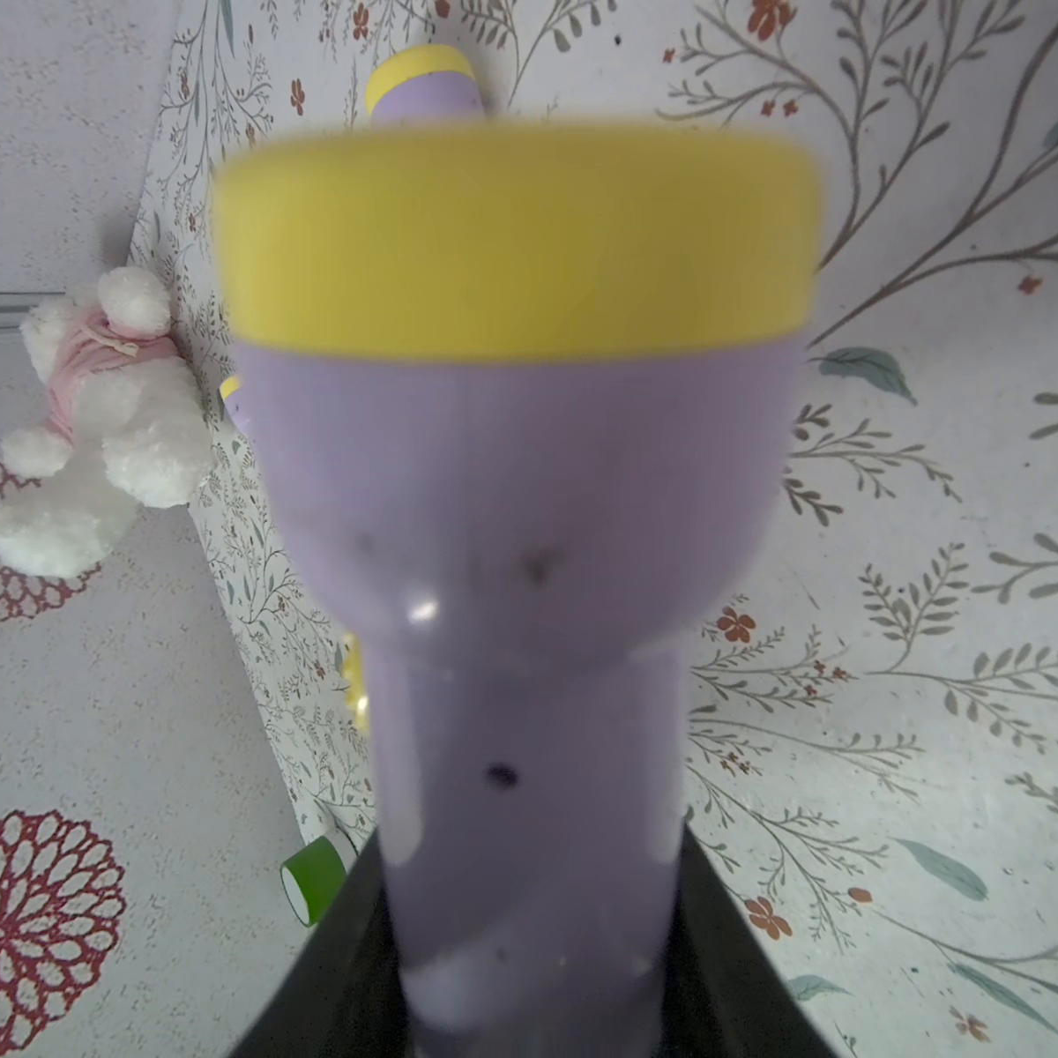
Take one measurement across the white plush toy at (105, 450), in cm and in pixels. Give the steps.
Real size ≈ 25.3 cm
Edge pixels: (84, 572), (138, 268)
Apparent size = √((138 − 84)² + (572 − 268)²) = 309 px
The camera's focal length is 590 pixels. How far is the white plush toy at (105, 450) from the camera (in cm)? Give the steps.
Distance from the camera = focal length × real size / apparent size = 590 × 25.3 / 309 = 48.3 cm
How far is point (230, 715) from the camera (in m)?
0.762
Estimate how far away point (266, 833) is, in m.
0.759
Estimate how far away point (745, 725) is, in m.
0.234
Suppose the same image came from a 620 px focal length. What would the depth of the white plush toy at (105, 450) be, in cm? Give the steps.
Distance from the camera = focal length × real size / apparent size = 620 × 25.3 / 309 = 50.8 cm
